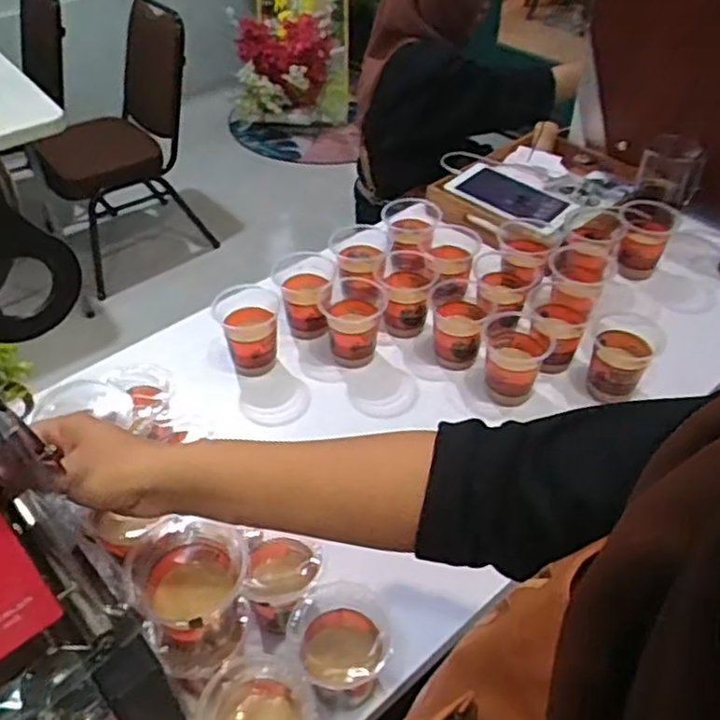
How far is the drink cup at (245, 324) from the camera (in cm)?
94.6
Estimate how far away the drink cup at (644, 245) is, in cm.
109.0
